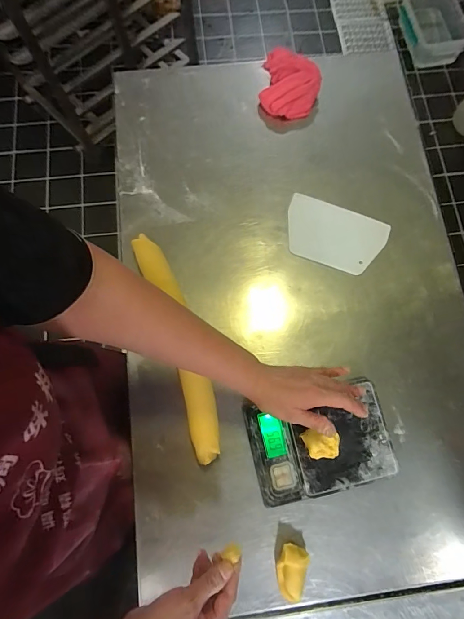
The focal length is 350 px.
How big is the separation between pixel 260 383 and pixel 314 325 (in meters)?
0.20

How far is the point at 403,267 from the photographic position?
614 mm

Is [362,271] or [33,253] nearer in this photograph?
[33,253]

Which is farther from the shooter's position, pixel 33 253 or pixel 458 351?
pixel 458 351

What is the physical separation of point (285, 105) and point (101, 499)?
74.0cm

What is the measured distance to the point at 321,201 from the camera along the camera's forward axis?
65.8 cm

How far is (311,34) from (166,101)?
1.50 m

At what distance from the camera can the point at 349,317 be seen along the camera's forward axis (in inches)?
23.09

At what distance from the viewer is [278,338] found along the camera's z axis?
588 mm

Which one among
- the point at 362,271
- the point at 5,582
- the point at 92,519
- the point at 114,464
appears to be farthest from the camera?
the point at 362,271

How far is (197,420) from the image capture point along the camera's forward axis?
497 mm

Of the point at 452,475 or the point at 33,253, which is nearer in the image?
the point at 33,253

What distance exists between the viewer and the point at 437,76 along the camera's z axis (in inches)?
66.94

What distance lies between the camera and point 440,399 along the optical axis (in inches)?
21.06

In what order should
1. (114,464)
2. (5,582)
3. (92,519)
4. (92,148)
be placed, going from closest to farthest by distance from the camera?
(5,582)
(92,519)
(114,464)
(92,148)

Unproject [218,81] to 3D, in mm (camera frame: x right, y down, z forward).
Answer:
(-21, -454, 754)

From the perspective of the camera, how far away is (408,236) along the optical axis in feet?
2.08

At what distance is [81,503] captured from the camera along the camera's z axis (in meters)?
0.40

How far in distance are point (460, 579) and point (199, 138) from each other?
862 mm

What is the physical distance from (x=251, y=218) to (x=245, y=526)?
1.670ft

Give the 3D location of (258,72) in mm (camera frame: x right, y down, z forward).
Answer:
(58, -475, 753)

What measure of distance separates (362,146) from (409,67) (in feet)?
4.76

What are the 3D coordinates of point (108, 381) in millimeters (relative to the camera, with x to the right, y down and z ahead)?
(-196, 119, 570)
